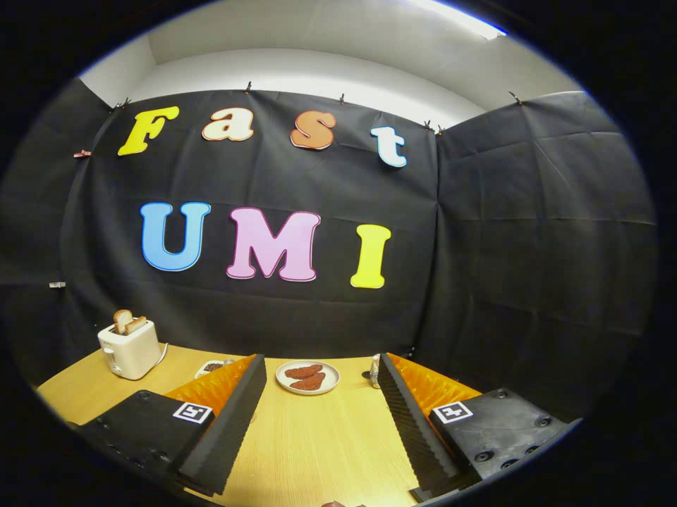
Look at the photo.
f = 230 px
Let me know the depth of the white plate at x=307, y=377. (in millimetres)
Answer:
Depth: 573 mm.
Out of the point at x=189, y=394 and the point at x=359, y=355, which is closer in?
Answer:
That's the point at x=189, y=394.
How much further from the lens than the point at x=160, y=379 is the point at x=199, y=220 in millimetres?
Answer:
About 347 mm further away.
